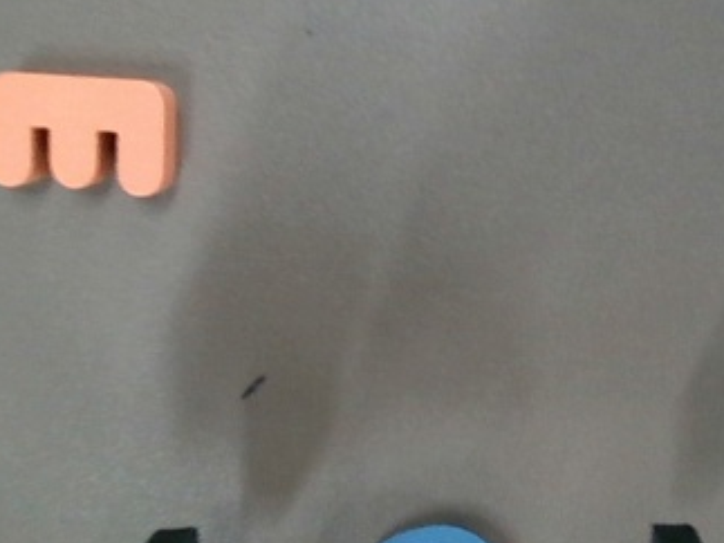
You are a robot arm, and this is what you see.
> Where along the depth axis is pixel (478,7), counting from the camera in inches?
6.1 in
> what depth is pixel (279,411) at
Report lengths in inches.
6.8 in
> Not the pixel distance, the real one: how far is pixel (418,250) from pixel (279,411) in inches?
1.6 in
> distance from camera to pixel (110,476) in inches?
7.1 in
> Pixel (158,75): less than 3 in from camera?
No
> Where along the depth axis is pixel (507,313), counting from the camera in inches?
6.5 in
